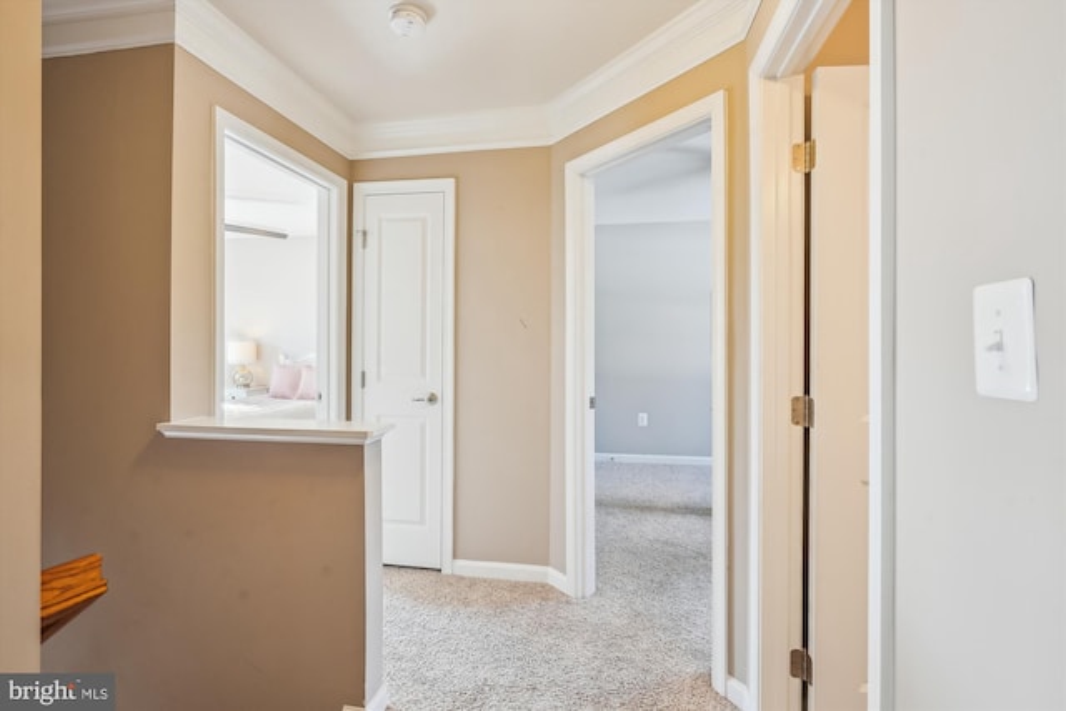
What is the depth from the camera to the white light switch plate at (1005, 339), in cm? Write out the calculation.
Opposite edges: (1002, 281), (1007, 400)
Real size parallel to the image plane ≈ 12.7 cm
Apparent size = √((1007 − 1002)² + (400 − 281)²) = 119 px
Focal length ≈ 510 px
Depth = focal length × real size ÷ apparent size = 510 × 12.7 ÷ 119 = 54.4 cm
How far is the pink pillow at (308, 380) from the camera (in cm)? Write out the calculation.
Opposite edges: (310, 365), (306, 400)
Real size parallel to the image plane ≈ 38.3 cm
Apparent size = √((310 − 306)² + (400 − 365)²) = 35 px
Depth = focal length × real size ÷ apparent size = 510 × 38.3 ÷ 35 = 558.1 cm
